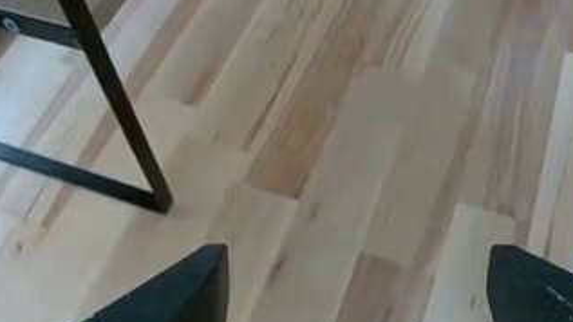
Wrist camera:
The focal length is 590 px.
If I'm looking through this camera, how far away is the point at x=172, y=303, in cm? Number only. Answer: 8
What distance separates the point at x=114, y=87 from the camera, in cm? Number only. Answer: 27
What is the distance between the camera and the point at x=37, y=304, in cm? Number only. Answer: 33
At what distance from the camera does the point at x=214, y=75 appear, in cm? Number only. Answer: 41
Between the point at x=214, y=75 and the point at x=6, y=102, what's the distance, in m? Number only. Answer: 0.14
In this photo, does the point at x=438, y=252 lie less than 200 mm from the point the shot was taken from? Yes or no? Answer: no
